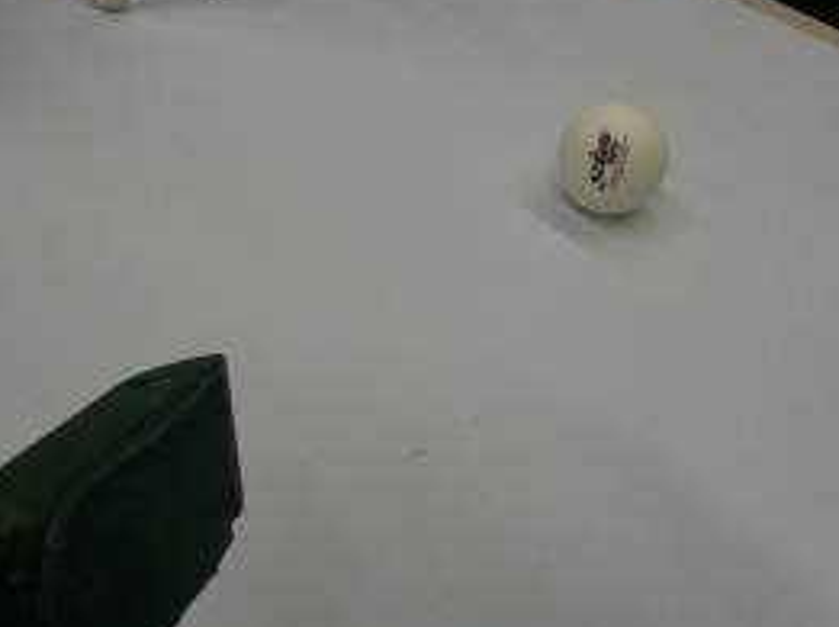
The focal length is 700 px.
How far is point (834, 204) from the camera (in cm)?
29.1
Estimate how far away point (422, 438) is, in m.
0.179
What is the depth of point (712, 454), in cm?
19.1
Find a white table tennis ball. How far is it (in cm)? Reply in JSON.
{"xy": [615, 146], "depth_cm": 23.4}
